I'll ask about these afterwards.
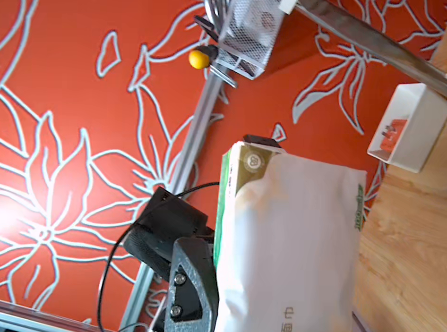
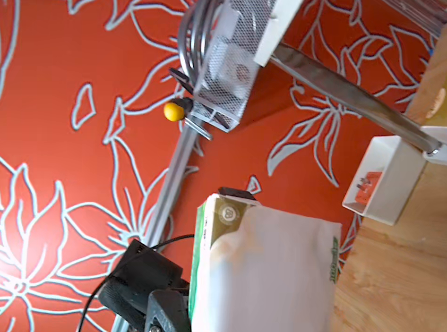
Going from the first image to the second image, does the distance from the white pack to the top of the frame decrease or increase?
increase
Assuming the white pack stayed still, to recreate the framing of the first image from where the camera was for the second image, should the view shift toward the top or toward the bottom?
toward the bottom
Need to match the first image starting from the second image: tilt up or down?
down
